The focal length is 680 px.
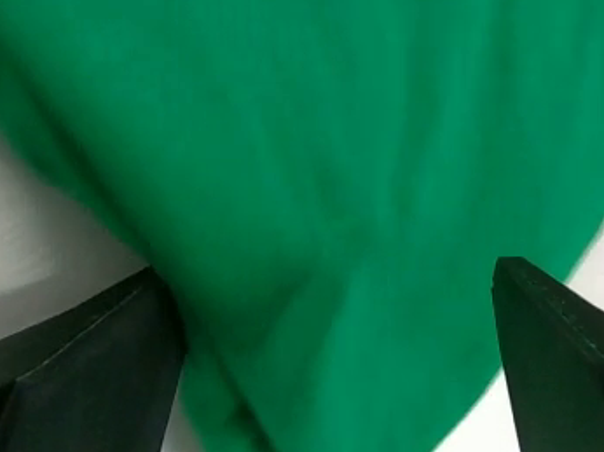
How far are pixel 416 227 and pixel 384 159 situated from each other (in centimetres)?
2.4

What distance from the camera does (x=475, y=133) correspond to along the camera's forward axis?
0.603ft

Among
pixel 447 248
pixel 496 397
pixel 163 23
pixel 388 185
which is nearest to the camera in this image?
pixel 163 23

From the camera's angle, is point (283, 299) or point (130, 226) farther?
point (283, 299)

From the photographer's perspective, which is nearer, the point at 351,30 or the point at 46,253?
the point at 46,253

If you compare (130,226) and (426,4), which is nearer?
(130,226)

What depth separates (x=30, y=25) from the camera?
101mm

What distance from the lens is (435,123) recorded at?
17.0 cm

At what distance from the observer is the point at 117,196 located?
4.74 inches

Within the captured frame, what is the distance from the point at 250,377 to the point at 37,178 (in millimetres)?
64

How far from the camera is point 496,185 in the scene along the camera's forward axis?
0.197 meters

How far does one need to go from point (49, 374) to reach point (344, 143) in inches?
3.25

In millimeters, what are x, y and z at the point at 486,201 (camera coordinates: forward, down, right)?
(195, -7, 54)

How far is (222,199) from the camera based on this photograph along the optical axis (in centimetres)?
13.2

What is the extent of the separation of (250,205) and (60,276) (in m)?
0.037

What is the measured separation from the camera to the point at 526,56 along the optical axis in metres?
0.189

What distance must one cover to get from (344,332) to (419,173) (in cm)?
4.4

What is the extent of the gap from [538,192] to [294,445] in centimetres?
11.0

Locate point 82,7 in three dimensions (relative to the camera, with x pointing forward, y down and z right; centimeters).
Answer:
(10.5, -3.3, -3.3)

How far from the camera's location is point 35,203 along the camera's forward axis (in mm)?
117

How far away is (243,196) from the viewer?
135mm

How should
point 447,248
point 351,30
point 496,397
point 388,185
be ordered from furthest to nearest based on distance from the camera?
point 496,397, point 447,248, point 388,185, point 351,30

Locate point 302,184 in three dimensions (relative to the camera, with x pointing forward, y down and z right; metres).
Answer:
(0.146, -0.009, 0.000)
